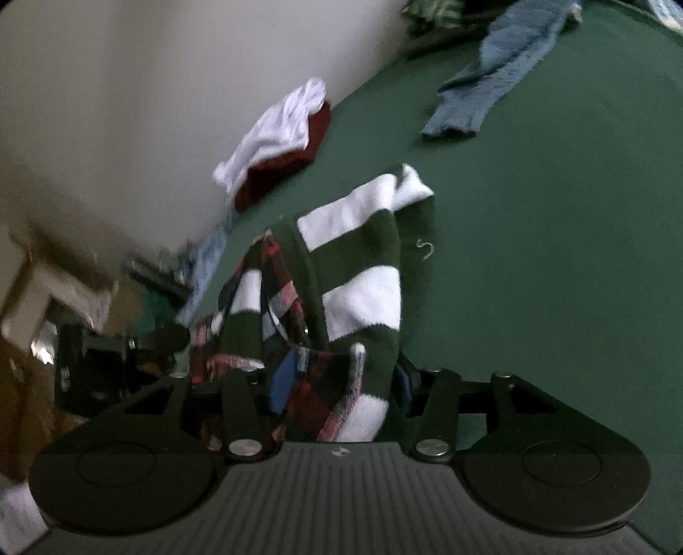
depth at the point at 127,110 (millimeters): 665
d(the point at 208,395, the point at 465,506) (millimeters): 70
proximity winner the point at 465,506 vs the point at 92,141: point at 465,506
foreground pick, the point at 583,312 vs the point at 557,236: point at 583,312
